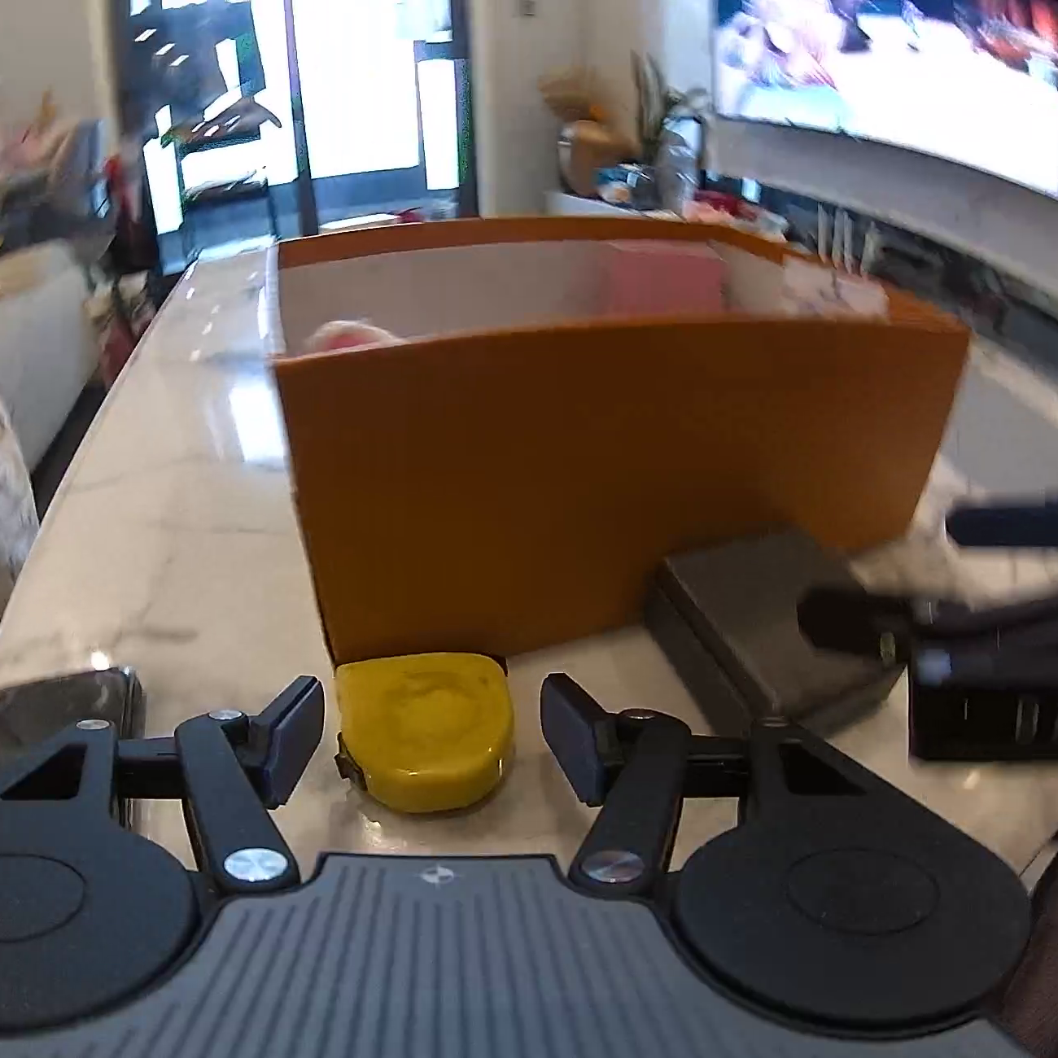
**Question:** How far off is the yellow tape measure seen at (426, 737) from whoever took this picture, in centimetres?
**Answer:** 17 cm

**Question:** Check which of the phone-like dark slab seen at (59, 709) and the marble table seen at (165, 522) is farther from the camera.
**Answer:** the marble table

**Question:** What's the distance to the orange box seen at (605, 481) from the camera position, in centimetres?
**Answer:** 18 cm

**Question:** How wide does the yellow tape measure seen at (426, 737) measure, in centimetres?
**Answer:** 5 cm

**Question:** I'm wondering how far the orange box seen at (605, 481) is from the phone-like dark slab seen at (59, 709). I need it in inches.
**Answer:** 8 in

